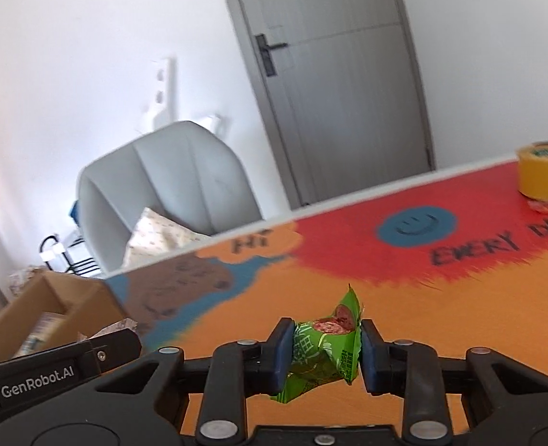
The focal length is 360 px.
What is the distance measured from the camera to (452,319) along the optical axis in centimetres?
25.2

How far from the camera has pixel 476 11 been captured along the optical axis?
0.911 meters

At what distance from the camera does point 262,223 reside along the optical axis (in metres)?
0.536

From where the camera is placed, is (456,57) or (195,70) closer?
(456,57)

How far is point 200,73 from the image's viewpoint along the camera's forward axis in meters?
1.743

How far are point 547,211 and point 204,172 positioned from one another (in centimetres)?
82.3

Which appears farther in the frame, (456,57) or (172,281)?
(456,57)

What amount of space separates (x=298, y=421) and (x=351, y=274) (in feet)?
0.556

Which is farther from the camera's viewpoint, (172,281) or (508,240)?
(172,281)

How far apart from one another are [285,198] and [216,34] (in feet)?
3.256

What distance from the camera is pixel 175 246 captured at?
910mm

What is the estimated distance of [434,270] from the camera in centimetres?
31.1

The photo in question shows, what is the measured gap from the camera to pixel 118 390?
0.250 ft

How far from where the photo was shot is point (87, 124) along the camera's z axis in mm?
1859

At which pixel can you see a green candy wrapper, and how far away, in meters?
(321, 351), 0.116 meters

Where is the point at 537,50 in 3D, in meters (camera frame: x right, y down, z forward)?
(0.683, -0.486, 0.684)

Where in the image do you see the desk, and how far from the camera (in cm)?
(481, 308), 24.8 cm

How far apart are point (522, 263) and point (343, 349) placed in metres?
0.257

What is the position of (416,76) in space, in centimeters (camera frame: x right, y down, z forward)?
(73.8, -80.2, 170.1)
